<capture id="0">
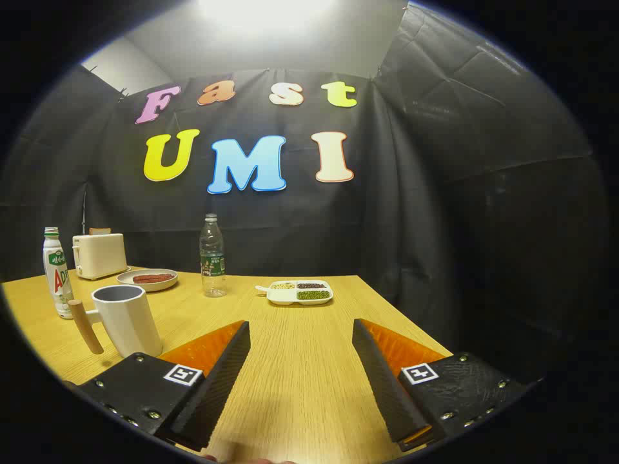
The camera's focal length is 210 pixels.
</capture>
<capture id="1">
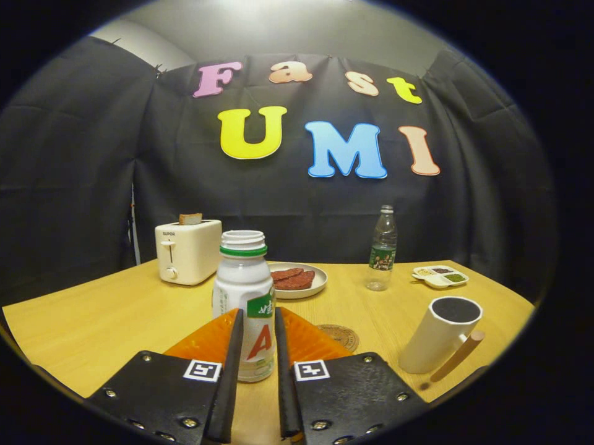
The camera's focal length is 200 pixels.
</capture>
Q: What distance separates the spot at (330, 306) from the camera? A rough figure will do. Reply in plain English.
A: It's 33 cm away.
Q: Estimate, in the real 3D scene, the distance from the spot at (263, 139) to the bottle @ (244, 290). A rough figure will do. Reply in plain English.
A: Straight line: 83 cm.
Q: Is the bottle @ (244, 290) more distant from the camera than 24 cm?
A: no
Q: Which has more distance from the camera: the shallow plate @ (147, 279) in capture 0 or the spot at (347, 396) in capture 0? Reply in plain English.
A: The shallow plate @ (147, 279) in capture 0 is more distant.
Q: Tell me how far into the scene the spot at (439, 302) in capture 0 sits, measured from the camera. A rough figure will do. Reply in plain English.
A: Its depth is about 62 cm.
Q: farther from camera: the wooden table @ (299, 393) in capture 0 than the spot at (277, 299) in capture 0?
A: no
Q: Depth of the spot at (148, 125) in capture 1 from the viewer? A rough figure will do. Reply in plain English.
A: Approximately 68 cm.
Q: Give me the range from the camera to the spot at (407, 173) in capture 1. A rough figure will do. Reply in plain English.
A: It's roughly 81 cm from the lens.
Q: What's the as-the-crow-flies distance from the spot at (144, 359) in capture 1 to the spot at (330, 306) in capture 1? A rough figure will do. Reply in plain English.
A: That's roughly 33 cm.
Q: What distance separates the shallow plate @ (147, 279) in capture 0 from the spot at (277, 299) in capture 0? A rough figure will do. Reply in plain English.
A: I get 43 cm.
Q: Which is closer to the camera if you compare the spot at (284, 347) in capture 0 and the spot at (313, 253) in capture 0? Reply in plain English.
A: That would be the spot at (284, 347) in capture 0.
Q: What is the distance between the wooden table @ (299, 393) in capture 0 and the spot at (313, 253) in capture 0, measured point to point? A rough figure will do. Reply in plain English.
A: Roughly 72 cm in a straight line.
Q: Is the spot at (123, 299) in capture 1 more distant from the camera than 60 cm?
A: no
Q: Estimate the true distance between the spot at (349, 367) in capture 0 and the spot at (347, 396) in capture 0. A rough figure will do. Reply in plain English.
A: Best guess: 6 cm.
